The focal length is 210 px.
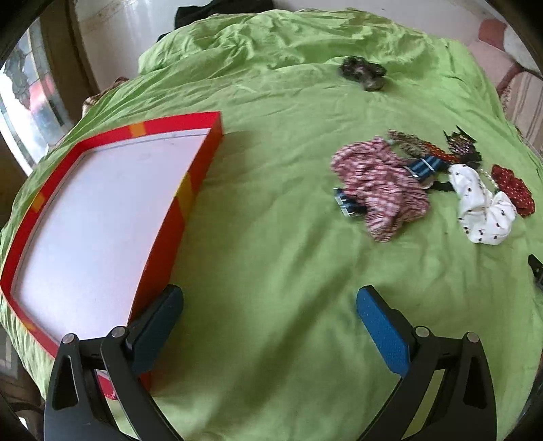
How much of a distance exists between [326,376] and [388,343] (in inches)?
1.51

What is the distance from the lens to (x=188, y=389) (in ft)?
0.255

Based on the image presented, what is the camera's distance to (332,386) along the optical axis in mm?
80

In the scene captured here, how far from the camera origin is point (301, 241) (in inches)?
5.29

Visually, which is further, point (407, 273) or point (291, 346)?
point (407, 273)

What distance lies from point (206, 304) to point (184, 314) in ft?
0.050

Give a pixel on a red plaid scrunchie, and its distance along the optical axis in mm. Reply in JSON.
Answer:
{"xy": [380, 185], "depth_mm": 124}

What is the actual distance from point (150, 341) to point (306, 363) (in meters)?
0.076

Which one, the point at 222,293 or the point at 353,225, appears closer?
the point at 222,293

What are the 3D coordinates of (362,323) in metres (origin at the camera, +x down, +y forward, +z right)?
(0.054, 0.099, 0.051)

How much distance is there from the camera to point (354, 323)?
0.327ft

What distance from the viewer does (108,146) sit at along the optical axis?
9.03 inches

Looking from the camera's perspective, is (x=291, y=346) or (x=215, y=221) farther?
(x=215, y=221)

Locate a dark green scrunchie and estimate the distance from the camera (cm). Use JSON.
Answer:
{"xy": [363, 71], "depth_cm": 28.4}

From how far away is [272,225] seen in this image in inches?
5.65

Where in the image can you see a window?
(31, 98)

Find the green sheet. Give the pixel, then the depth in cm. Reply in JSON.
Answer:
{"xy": [272, 244], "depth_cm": 13.4}

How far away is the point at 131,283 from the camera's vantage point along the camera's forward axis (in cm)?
11.6

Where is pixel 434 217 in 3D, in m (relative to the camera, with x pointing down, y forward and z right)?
(-0.007, 0.141, 0.145)

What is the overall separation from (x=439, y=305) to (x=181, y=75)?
0.578m

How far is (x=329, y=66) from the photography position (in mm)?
346

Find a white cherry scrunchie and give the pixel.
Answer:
(482, 210)

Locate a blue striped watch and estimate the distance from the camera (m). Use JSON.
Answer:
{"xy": [423, 166], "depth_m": 0.164}
